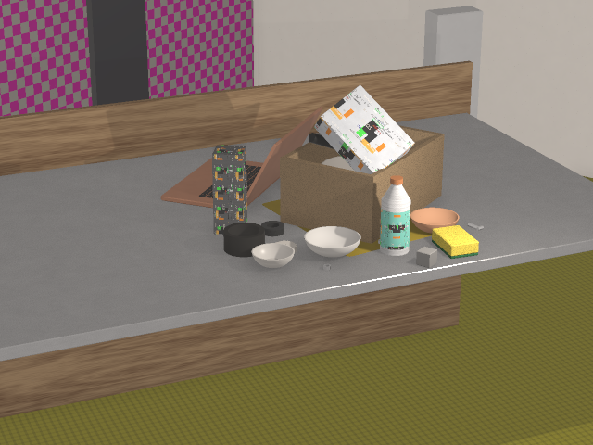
Judging by eye, the bowl at pixel column 434, row 218 is 3.30 m from the camera.
The z-distance from the camera to the bottle at pixel column 395, row 219 is 3.08 m.
The camera is separated from the point at column 309, row 157 by 3.35 m.
The vector from the point at column 289, row 201 to the bottle at pixel column 395, row 219 has a length of 0.32 m.
